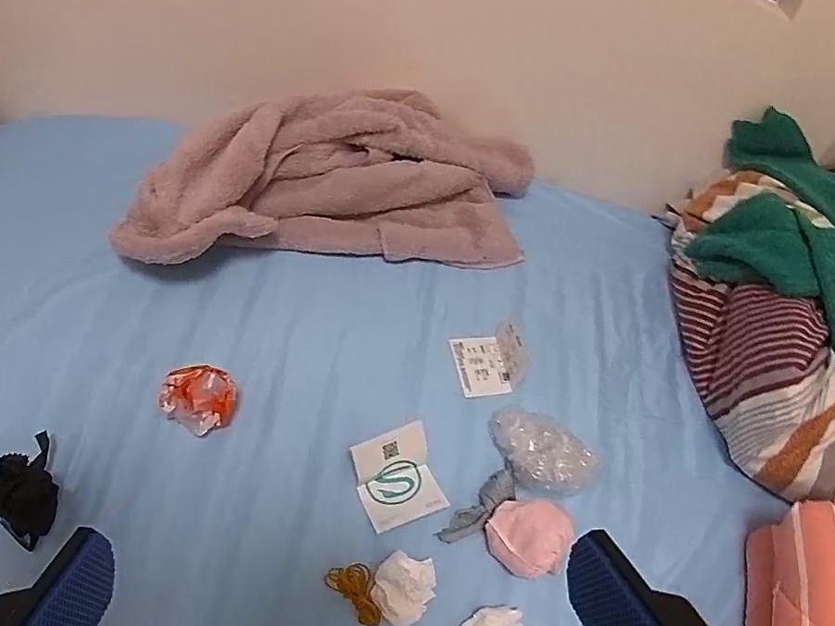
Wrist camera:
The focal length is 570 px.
Operator: Seen from the camera, in which direction would pushing the orange crumpled wrapper sideways first bring it nearer to the receipt: left or right?
[a] right [b] left
Robot: a
Operator: Packing a shelf left to right in the order shown in the photo, does the receipt go in after or before the orange crumpled wrapper?
[a] after [b] before
Robot: a
